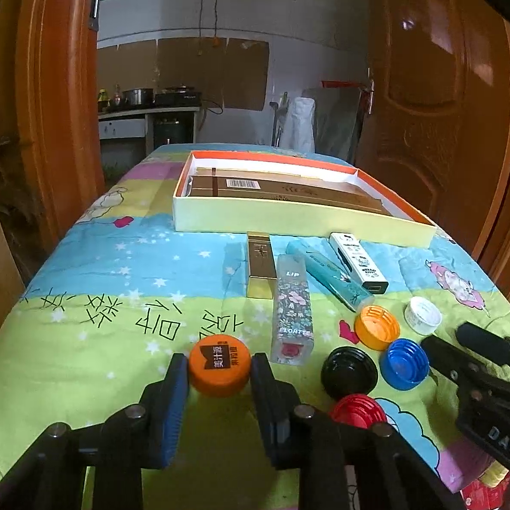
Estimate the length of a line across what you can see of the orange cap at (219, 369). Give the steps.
Physical size ≈ 2.9 cm
Edge pixels: (219, 334), (219, 396)
Apparent size = 396 - 334 = 62 px
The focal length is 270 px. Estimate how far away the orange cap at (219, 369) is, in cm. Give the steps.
Distance = focal length · physical size / apparent size = 270 · 2.9 / 62 = 12.6 cm
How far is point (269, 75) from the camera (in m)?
1.573
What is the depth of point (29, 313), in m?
0.143
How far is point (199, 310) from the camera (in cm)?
15.9
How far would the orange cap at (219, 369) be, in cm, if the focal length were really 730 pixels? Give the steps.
Distance = focal length · physical size / apparent size = 730 · 2.9 / 62 = 34.1 cm
